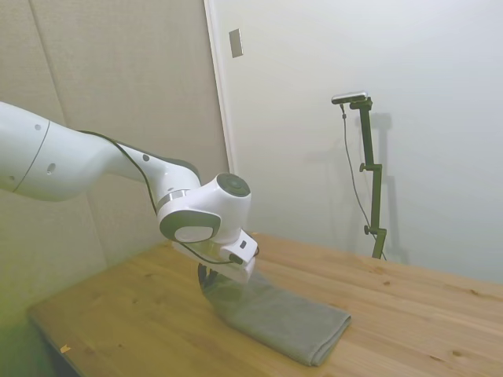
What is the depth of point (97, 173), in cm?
45.8
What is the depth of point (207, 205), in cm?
55.9
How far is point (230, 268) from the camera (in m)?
0.70
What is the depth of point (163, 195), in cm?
57.4
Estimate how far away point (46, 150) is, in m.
0.39
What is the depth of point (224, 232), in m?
0.61
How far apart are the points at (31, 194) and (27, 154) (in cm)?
5.9
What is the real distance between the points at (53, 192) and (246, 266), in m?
0.40
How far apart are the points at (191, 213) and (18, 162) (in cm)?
25.8
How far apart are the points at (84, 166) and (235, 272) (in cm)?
40.2
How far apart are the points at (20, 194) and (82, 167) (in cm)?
8.4
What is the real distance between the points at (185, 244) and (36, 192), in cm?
35.7
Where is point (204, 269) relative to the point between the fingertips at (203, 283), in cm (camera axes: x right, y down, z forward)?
1.0, -4.8, -5.1
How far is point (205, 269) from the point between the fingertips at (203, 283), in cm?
7.2
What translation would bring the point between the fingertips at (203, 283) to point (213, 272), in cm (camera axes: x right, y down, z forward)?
3.1, -4.2, -5.6
